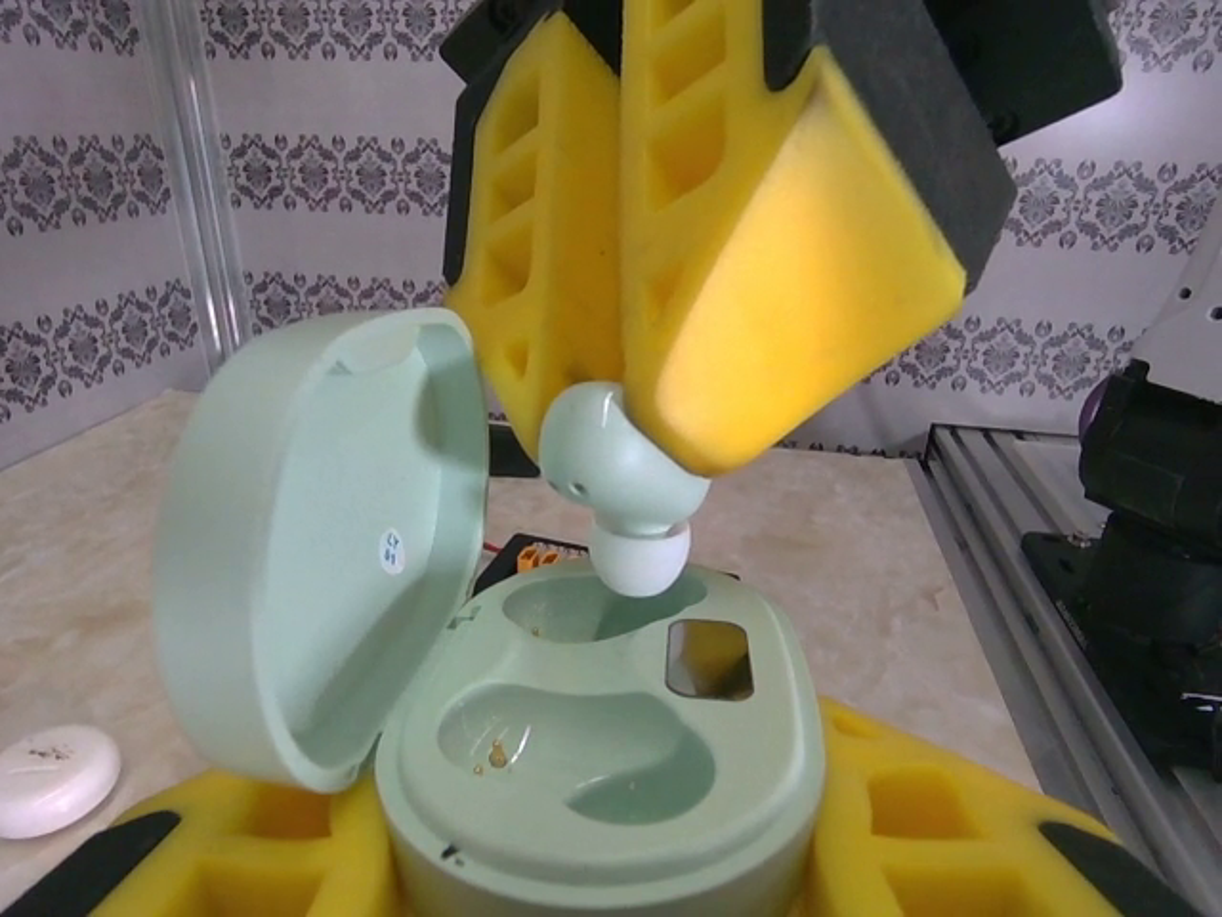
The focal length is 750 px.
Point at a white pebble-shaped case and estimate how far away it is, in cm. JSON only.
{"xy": [54, 780], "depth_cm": 29.6}
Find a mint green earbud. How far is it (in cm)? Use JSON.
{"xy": [621, 507], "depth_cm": 8.0}
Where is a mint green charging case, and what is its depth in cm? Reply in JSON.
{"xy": [592, 765], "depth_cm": 6.7}
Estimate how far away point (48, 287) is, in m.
0.608
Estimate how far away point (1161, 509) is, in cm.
35.6
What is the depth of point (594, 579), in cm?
9.3
